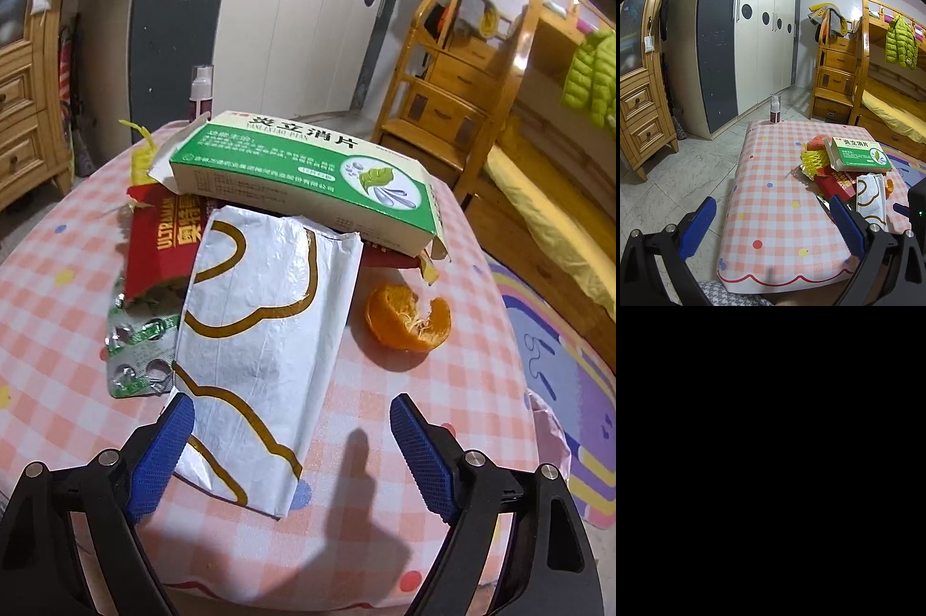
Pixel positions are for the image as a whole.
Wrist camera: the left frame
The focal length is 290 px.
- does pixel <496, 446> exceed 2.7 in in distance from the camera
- Yes
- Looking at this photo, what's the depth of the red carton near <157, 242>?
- The red carton near <157, 242> sits about 5.1 in away.
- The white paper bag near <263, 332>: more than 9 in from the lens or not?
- No
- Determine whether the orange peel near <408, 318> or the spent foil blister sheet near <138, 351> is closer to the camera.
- Going with the spent foil blister sheet.
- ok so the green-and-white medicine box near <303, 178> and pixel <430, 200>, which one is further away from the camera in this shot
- I'd go with pixel <430, 200>.
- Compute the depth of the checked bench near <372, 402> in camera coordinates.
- Maybe 5.6 in.
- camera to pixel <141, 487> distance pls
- Pixel <141, 487> sits about 2.3 in away.
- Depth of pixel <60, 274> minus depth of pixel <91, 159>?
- Just about -30.0 in.
